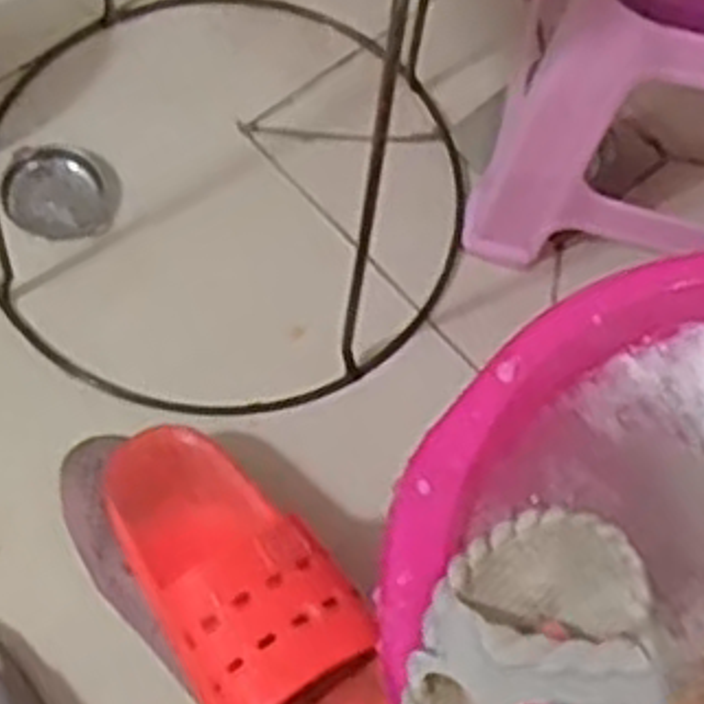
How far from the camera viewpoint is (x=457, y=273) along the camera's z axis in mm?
876

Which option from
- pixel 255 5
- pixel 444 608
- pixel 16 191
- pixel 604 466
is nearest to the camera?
pixel 444 608

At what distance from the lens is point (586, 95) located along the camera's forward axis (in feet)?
2.434

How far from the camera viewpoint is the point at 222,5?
0.962 meters

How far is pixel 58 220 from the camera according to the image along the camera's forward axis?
872 millimetres

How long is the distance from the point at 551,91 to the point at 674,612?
304 millimetres

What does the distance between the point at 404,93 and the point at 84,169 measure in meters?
0.245

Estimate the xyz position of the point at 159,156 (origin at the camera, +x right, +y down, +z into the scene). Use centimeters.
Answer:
(-14.2, -14.4, 90.7)

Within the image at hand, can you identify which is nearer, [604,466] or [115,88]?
[604,466]

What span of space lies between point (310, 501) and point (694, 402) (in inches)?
9.54

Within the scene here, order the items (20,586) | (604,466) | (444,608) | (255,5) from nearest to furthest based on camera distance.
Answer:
(444,608) → (604,466) → (20,586) → (255,5)

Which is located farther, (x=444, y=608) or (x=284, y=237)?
(x=284, y=237)

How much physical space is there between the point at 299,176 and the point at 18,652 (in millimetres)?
381

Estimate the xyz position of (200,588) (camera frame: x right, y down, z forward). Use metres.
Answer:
(-0.078, 0.121, 0.646)

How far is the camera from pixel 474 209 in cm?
88.3

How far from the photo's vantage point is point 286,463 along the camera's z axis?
814mm

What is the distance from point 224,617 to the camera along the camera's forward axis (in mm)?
639

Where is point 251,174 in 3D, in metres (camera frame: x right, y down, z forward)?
(-0.074, -0.130, 0.908)

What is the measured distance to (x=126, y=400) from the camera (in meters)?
0.817

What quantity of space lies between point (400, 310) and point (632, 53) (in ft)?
0.796

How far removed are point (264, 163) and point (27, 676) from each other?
0.392 meters

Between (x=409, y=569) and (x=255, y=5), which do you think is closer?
(x=409, y=569)

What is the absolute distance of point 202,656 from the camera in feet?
2.111
